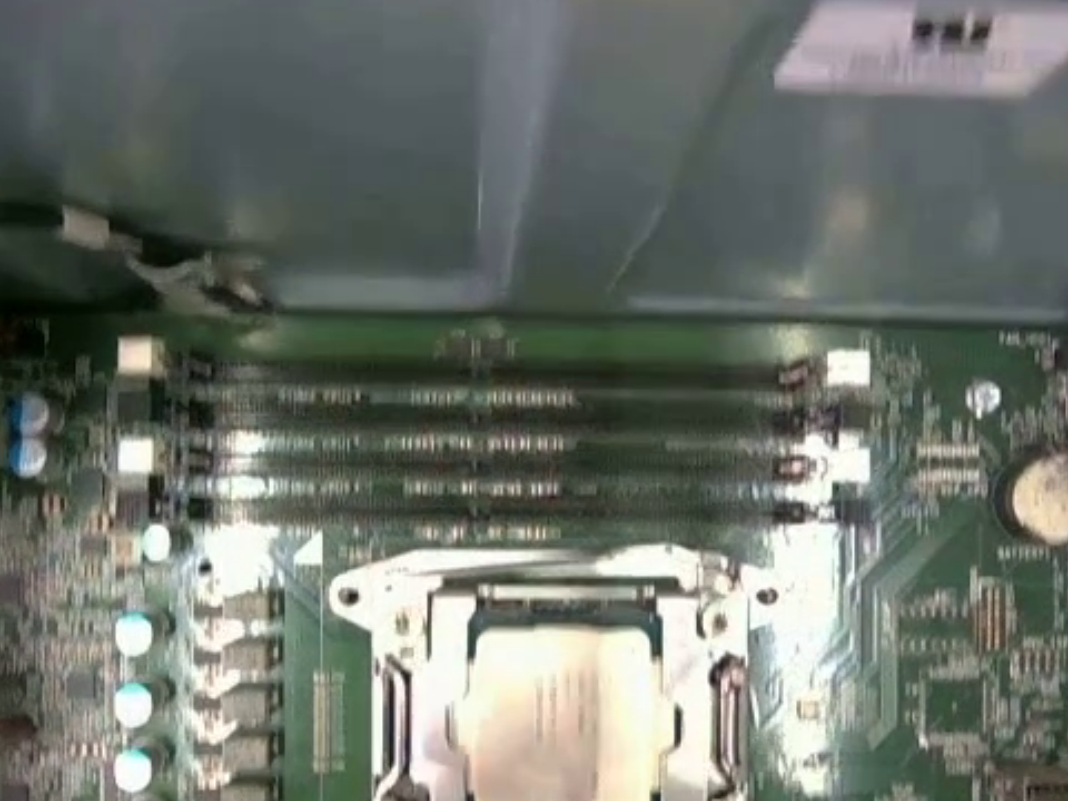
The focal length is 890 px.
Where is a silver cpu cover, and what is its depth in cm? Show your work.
Pixel: (548, 681)
Edges: (375, 721), (747, 717)
Span in the image = sqrt((747 - 375)**2 + (721 - 717)**2) = 372 px
Real span ~ 8.2 cm
Distance from the camera = focal length * real span / span in the image = 890 * 8.2 / 372 = 19.6 cm
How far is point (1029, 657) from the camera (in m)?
0.21
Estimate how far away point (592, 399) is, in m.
0.20
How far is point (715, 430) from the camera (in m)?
0.20
